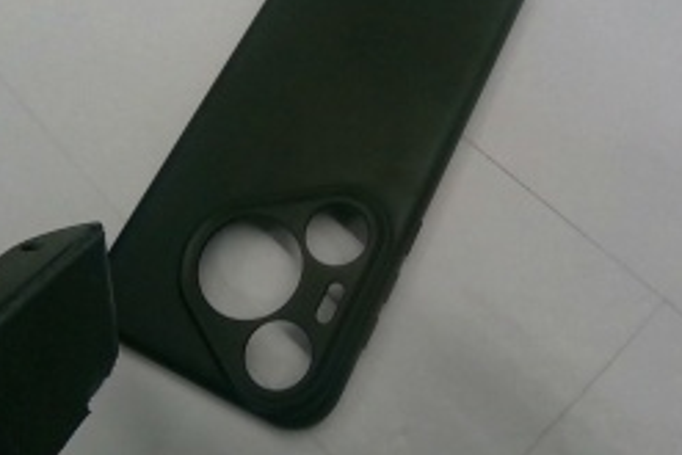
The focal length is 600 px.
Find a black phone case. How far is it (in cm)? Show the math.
Pixel: (332, 114)
Edges: (209, 94), (426, 203)
Size in the image = sqrt((426 - 209)^2 + (203 - 94)^2) = 243 px
Physical size ≈ 7.6 cm
Depth = focal length * physical size / size in the image = 600 * 7.6 / 243 = 18.8 cm
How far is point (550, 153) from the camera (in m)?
0.18
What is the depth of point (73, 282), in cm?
8.0
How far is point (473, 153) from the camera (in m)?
0.18
